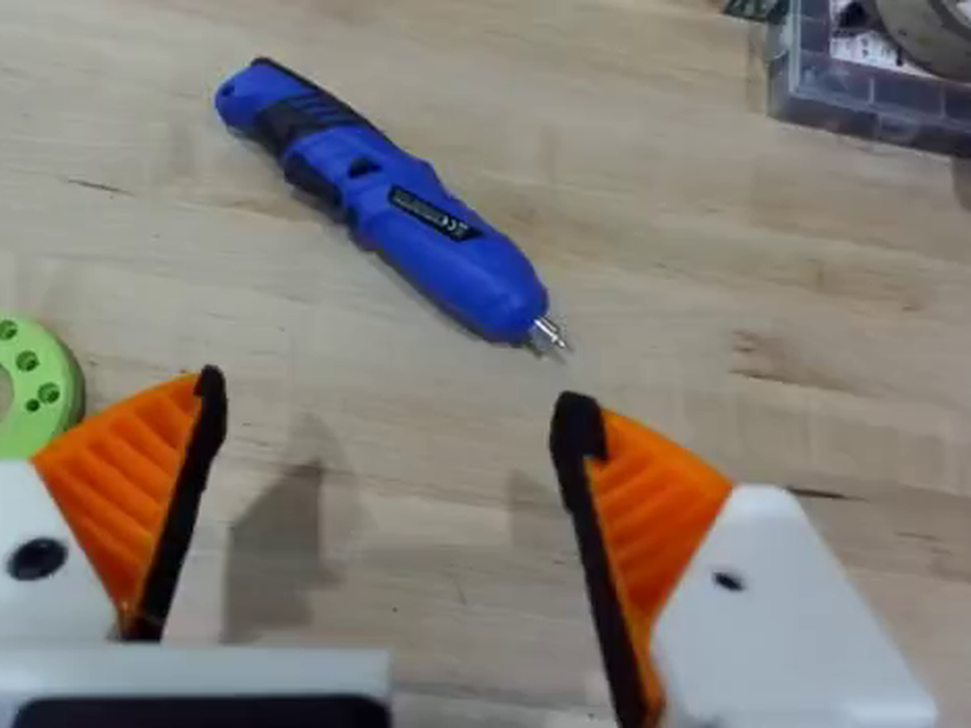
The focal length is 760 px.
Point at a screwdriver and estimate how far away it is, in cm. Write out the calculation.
Pixel: (389, 198)
Endpoints: (241, 69), (559, 349)
Size in pixels = √((559 - 241)² + (349 - 69)²) = 424 px
Physical size ≈ 22.1 cm
Distance from the camera = focal length × physical size / size in pixels = 760 × 22.1 / 424 = 39.6 cm
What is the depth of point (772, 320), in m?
0.418
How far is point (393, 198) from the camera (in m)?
0.373
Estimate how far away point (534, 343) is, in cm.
40.2
